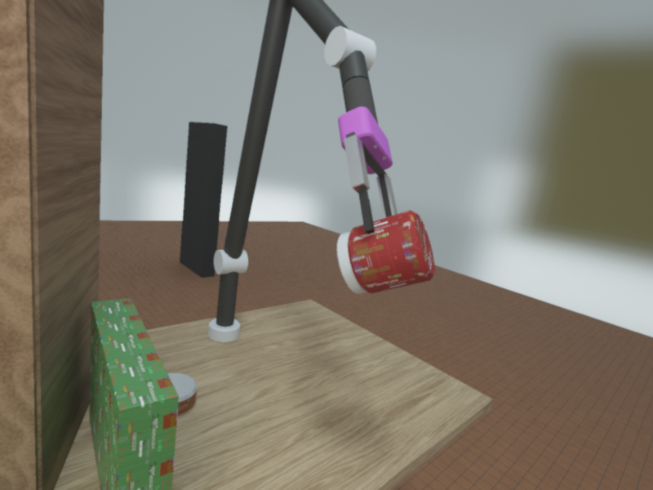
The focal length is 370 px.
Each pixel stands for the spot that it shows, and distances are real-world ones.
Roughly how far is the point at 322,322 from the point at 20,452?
2.430 feet

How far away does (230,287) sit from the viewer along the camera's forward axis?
2.836 feet

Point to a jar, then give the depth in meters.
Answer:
[386, 254], 0.426 meters

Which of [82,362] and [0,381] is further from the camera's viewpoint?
[82,362]

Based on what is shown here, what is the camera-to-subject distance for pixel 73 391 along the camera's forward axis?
519 mm

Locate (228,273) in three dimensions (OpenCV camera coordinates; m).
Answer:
(-0.223, 0.066, 0.855)

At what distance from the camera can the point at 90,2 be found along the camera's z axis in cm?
47.1

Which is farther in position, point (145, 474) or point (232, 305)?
point (232, 305)

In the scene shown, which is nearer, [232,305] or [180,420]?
[180,420]

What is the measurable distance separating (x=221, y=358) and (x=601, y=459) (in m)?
1.796

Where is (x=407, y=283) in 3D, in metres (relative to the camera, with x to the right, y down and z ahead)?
(0.097, 0.046, 0.444)

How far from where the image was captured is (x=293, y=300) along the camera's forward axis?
293.2cm

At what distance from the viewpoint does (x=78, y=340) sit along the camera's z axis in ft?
1.737

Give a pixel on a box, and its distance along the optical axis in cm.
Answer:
(130, 402), 35.3 cm

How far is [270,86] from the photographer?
71.3 cm

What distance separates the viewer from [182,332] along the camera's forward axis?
89.8 centimetres

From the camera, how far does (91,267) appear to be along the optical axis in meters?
0.567

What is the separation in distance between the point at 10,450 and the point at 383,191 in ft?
1.758

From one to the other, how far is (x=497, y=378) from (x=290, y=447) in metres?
1.992
